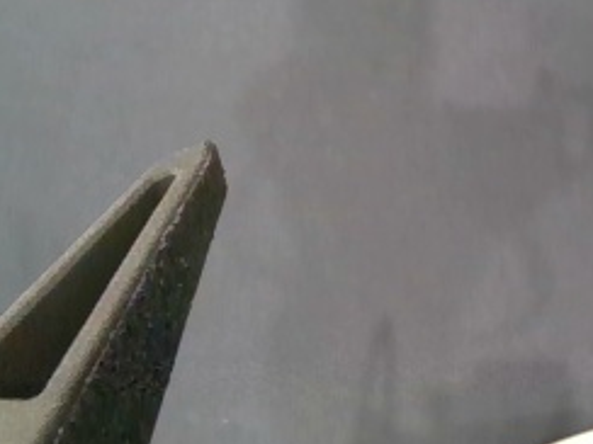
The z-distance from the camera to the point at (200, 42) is 38 centimeters.
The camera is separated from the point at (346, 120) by 36 centimeters.
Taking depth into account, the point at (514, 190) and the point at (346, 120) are 8 centimeters apart.
